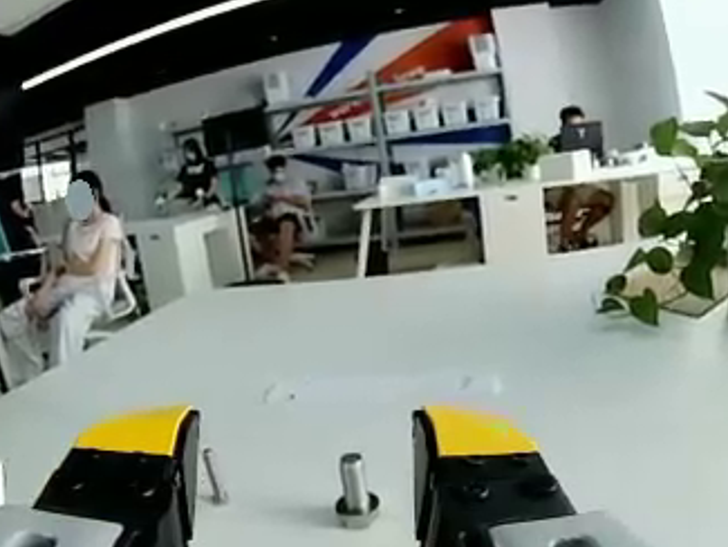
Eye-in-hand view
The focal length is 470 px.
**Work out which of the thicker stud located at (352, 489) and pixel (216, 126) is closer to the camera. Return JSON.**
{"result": "thicker stud located at (352, 489)"}

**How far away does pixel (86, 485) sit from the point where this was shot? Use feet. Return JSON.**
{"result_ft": 0.2}

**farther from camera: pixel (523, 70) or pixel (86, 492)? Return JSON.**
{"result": "pixel (523, 70)"}

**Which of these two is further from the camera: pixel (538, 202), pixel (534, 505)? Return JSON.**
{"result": "pixel (538, 202)"}

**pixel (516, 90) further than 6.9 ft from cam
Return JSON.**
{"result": true}

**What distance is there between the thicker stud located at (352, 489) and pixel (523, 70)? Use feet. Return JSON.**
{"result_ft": 15.6}

